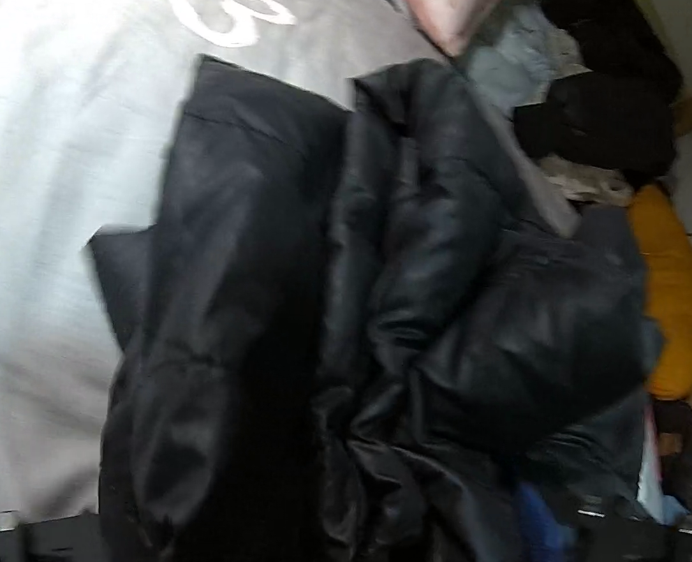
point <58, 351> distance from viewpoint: 0.093 m
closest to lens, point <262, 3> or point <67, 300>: Point <67, 300>
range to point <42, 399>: 0.084 m
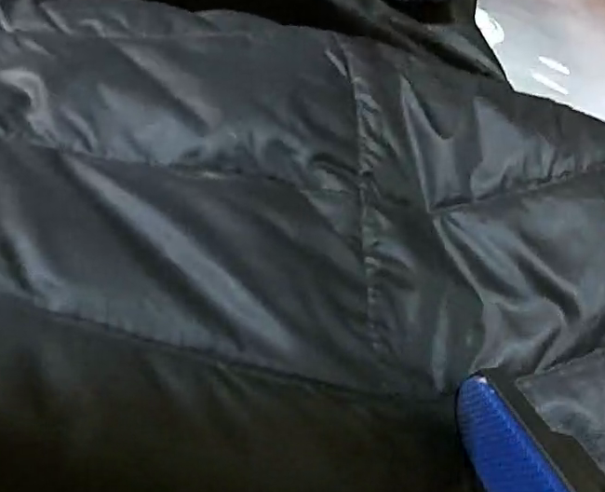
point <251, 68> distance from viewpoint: 0.132 m
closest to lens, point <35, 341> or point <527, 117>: Point <35, 341>
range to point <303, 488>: 0.088 m
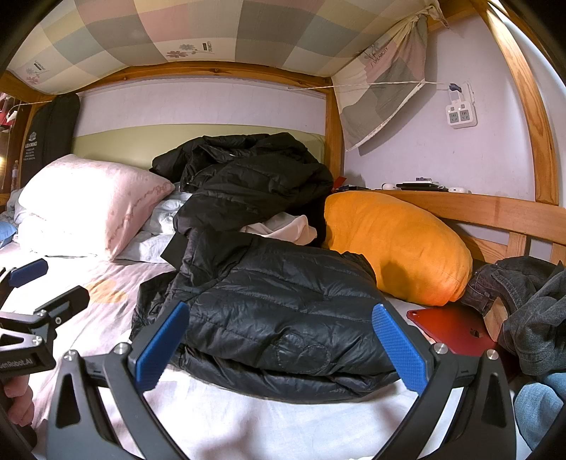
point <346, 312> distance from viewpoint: 0.186 m
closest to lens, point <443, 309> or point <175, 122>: Point <443, 309>
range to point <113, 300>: 0.331 m
